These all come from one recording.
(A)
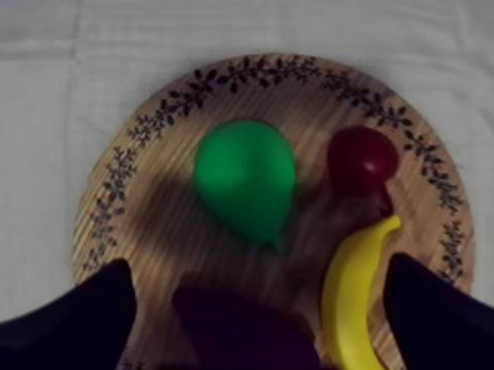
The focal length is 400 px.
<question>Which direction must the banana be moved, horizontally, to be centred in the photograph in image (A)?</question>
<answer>left</answer>
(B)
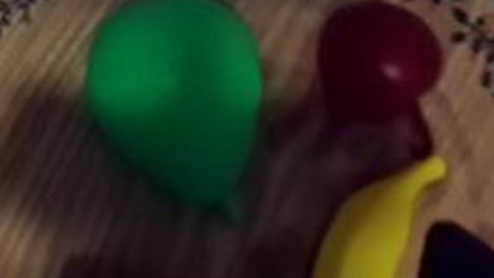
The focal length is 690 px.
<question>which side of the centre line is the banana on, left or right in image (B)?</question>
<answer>right</answer>
